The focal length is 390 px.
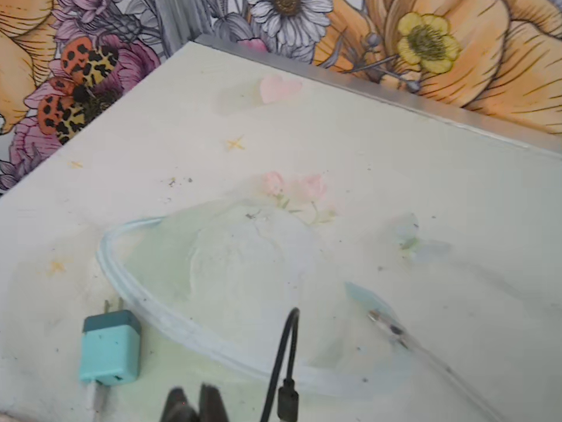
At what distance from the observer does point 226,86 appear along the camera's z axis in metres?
0.484

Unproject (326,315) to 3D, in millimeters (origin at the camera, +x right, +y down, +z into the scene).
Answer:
(28, 72, 311)

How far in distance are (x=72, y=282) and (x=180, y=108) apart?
0.235 m

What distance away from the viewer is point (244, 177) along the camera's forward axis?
0.395 meters

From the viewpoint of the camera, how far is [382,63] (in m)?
0.462

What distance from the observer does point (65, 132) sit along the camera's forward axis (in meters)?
0.514

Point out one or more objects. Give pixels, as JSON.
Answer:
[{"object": "black cable", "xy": [279, 367]}]

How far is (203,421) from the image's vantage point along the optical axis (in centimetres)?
8.1

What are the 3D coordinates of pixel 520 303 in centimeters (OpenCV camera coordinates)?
(15.2, 5.6, 30.7)

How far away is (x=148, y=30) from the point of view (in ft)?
1.840

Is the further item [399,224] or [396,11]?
[396,11]

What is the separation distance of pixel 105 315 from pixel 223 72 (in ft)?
1.083

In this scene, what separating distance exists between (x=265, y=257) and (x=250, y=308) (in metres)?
0.045

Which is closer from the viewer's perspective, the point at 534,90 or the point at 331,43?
the point at 534,90

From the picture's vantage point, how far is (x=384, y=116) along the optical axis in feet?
1.383

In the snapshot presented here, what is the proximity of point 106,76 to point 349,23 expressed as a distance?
0.342m

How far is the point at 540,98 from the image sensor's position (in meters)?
0.397

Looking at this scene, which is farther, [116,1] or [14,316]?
[116,1]
